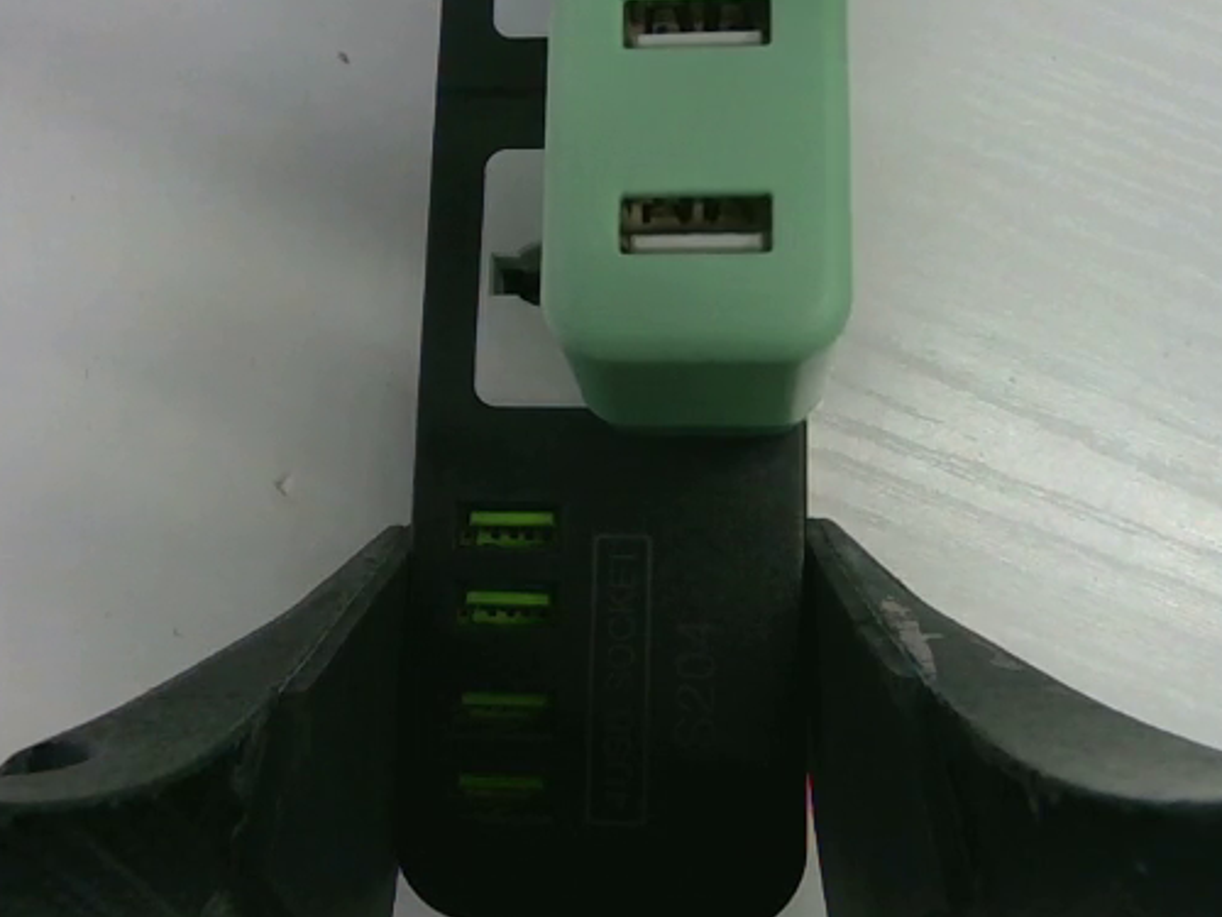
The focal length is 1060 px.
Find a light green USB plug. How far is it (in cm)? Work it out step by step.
Location: (697, 177)
Edges: (546, 172), (849, 172)
Span in pixels = 849 − 546 = 303 px
True span ≈ 2.5 cm
Depth = focal length × true span / span in pixels = 1060 × 2.5 / 303 = 8.7 cm
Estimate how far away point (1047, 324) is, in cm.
16.1
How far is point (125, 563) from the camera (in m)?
0.16
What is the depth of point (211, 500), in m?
0.16
